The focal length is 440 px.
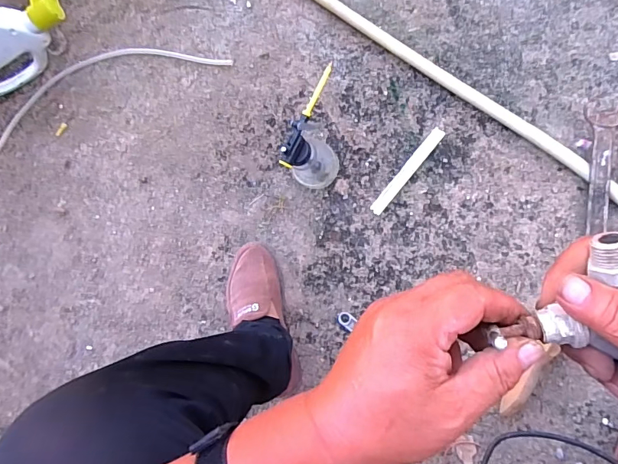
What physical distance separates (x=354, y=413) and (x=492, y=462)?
0.562 meters

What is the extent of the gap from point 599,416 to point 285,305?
508 millimetres

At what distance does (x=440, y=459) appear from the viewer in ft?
2.272

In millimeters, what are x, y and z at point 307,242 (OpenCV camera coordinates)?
(-2, 18, 772)

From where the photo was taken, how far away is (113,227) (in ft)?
2.907

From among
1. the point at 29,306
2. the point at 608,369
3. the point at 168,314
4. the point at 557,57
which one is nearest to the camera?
the point at 608,369

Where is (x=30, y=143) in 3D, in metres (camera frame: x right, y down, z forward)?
(-0.559, -0.178, 0.915)

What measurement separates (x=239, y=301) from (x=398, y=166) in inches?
13.92

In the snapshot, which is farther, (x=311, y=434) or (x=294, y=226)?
(x=294, y=226)

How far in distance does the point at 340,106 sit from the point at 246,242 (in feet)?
0.961

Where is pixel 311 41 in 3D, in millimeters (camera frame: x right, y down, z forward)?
(6, -334, 768)

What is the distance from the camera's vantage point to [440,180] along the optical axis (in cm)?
70.7

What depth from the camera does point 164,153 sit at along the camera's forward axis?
0.845 m

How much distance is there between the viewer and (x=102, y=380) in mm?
385

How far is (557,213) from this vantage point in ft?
2.131

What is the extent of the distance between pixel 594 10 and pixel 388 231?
460mm

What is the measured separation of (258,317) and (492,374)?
1.713ft

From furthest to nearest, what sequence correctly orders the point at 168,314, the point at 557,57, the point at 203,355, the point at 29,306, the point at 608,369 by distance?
1. the point at 29,306
2. the point at 168,314
3. the point at 557,57
4. the point at 203,355
5. the point at 608,369

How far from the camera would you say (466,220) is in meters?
0.691

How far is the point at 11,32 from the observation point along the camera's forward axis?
2.546 ft

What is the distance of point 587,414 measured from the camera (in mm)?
613
